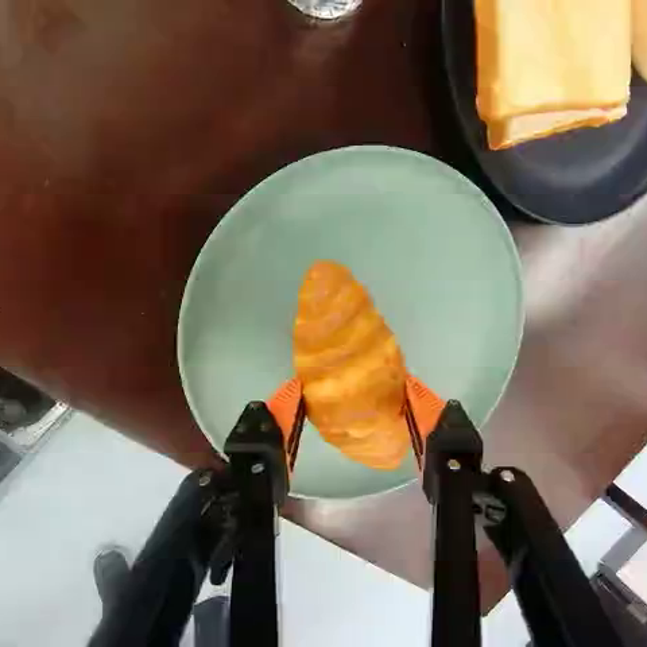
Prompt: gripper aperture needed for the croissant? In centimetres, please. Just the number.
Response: 5.6

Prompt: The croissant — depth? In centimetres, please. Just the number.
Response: 16.5

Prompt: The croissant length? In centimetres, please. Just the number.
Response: 12.7

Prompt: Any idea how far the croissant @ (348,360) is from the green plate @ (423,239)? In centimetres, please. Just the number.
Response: 11.3

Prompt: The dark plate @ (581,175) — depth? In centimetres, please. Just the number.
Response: 25.7

